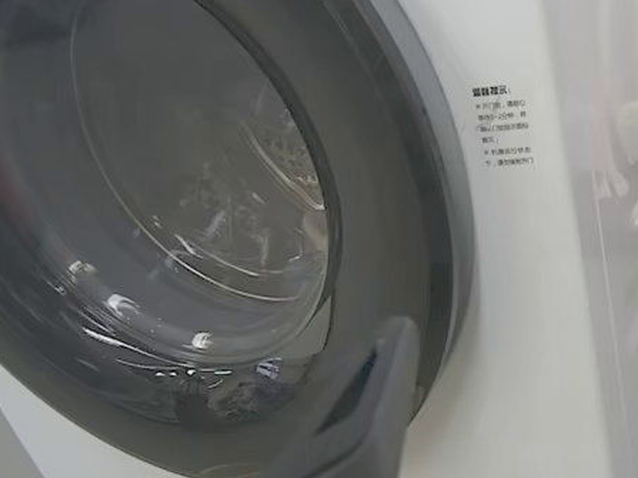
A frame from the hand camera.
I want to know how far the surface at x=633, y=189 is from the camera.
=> ~49.3 centimetres.
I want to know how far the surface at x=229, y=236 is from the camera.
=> ~53.4 centimetres.
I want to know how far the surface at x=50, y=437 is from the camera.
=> ~71.4 centimetres.
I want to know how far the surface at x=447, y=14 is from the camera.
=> ~34.5 centimetres.
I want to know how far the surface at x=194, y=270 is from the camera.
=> ~56.5 centimetres.
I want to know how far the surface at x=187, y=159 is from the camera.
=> ~52.3 centimetres.
